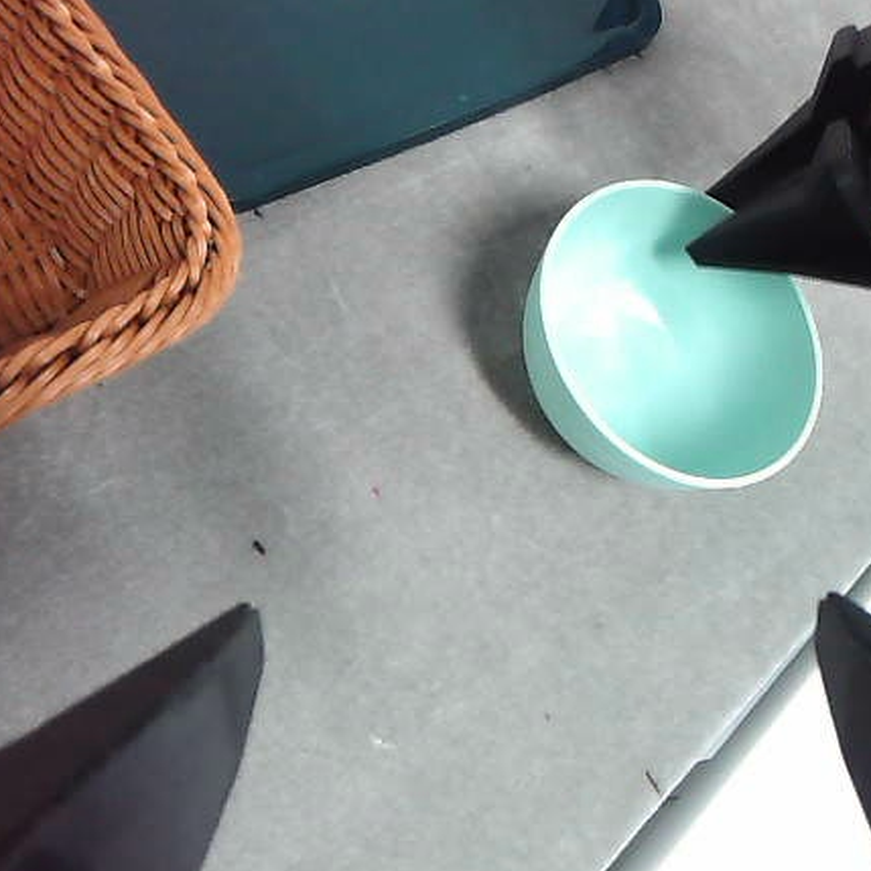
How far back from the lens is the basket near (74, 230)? about 284 mm
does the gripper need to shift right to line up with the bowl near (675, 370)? yes
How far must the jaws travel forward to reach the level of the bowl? about 260 mm
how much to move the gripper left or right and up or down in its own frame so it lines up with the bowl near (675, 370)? right by 54 mm and down by 51 mm
